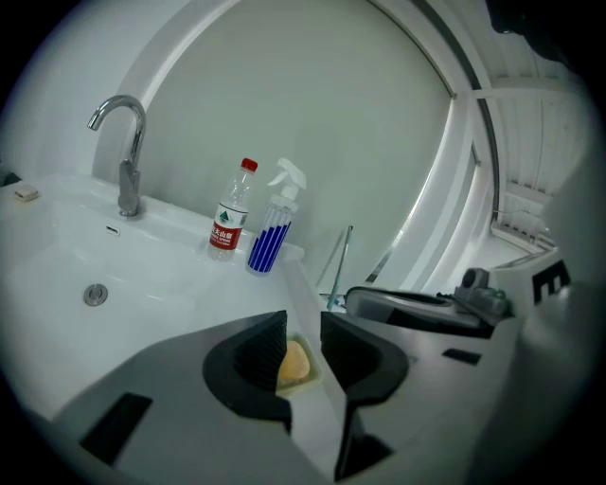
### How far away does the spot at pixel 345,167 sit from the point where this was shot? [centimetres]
Approx. 60.3cm

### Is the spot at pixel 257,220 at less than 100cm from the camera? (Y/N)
Y

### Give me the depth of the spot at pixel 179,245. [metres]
Approx. 0.257m

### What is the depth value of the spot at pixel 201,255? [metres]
Approx. 0.276m

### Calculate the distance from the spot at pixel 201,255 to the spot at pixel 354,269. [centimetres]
Approx. 85.5cm

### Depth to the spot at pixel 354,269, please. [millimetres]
Approx. 898mm

